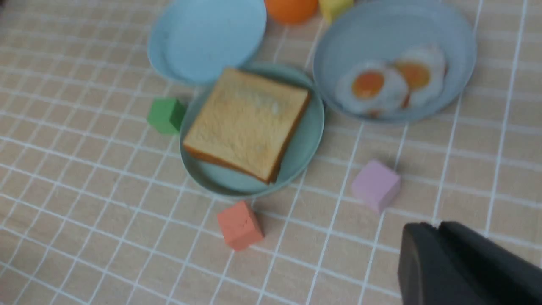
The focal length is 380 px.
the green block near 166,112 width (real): 4 cm
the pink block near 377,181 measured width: 4 cm
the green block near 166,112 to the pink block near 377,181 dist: 28 cm
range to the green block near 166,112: 49 cm
